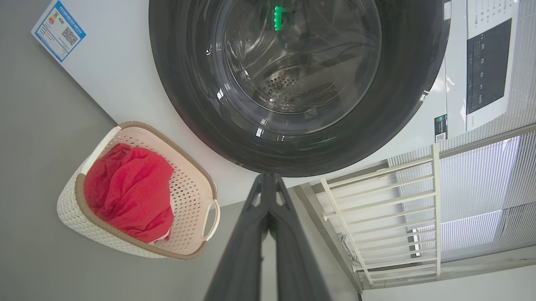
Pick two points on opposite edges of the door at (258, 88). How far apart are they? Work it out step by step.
Actual size ≈ 47.7 cm
Edge pixels: (164, 88), (431, 88)
Size in the image = 431 − 164 = 267 px
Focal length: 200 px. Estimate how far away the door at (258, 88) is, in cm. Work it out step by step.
Distance = focal length × actual size ÷ size in the image = 200 × 47.7 ÷ 267 = 35.7 cm
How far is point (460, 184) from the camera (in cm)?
155.2
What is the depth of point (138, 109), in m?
0.461
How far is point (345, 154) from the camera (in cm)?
43.0
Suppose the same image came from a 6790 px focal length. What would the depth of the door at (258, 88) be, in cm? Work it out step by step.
Distance = focal length × actual size ÷ size in the image = 6790 × 47.7 ÷ 267 = 1213.0 cm
